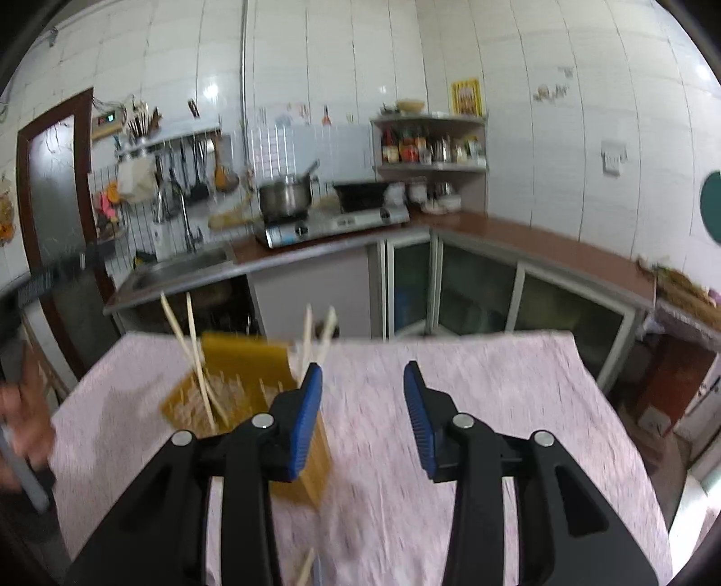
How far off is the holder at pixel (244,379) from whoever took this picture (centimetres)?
It's about 26.6 centimetres away.
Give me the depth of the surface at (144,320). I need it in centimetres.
87.5 centimetres or so.
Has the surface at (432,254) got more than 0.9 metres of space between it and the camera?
yep
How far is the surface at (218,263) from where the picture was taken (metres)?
Roughly 1.016 metres.
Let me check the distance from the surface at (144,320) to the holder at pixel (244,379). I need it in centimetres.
About 97.1 centimetres, straight-line.
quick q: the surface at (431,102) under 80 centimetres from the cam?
nope
